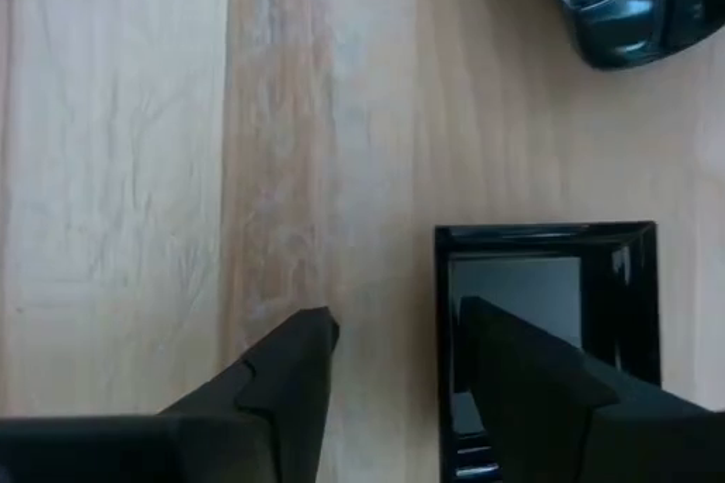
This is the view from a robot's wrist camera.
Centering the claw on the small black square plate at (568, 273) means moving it four centimetres right and one centimetre up.
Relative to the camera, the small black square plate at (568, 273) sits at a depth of eleven centimetres.
